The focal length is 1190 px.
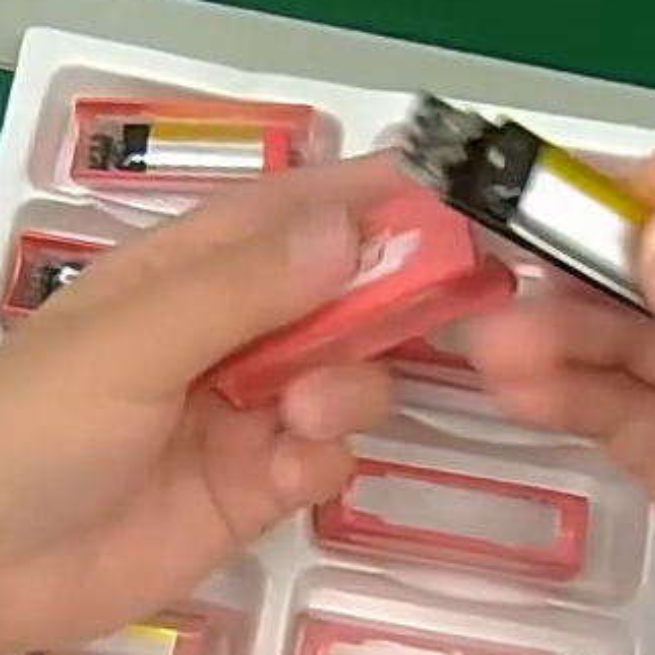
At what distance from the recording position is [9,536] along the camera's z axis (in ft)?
0.854

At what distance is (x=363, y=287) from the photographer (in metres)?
0.258

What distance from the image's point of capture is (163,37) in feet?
1.411

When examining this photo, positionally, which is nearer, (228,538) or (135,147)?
(228,538)

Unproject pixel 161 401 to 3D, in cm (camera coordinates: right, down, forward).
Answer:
(-3.6, 1.6, 25.8)

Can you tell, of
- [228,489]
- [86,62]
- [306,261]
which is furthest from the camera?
[86,62]

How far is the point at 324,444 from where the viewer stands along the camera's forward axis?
273mm

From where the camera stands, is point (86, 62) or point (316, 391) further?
point (86, 62)

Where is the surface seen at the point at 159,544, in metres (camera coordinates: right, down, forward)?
(-0.041, 0.053, 0.293)

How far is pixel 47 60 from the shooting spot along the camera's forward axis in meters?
0.395

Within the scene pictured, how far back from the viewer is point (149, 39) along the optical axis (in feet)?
1.411

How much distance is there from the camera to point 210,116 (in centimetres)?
39.8

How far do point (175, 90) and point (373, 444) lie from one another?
138mm

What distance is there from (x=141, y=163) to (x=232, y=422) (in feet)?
0.423

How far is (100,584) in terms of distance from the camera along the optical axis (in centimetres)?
28.6

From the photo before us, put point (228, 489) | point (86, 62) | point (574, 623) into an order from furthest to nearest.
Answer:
point (86, 62) → point (574, 623) → point (228, 489)

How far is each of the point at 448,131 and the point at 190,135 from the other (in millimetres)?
200

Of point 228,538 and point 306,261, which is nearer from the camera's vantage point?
point 306,261

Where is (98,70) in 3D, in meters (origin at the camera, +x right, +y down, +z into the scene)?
(-0.078, -0.088, 0.403)

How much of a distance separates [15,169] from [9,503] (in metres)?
0.161

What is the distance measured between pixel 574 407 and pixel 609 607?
12.3cm

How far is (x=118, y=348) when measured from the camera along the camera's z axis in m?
0.252
